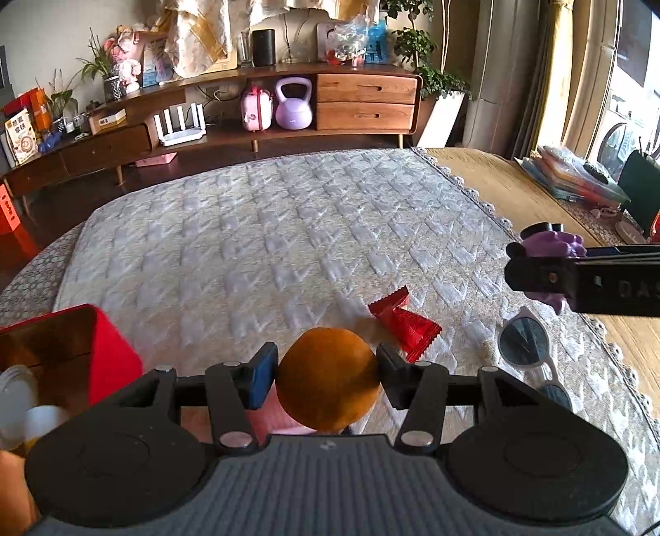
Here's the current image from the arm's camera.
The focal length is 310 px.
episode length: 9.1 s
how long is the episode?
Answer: 9.1 s
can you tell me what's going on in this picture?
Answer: a black gripper is holding an orange over a table with a quilted grey cloth, with a wooden cabinet and plants in the background.
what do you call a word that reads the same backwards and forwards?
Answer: a palindrome
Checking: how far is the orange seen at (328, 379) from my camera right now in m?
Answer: The camera is 0.123 meters from the orange seen at (328, 379).
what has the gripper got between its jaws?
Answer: it's got an orange between its black jaws.
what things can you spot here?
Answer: there's an orange, a red packet, sunglasses, a red box, a purple kettlebell, a white router, some plants and a wooden cabinet.
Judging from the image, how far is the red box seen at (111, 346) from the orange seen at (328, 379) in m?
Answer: Roughly 0.141 meters.
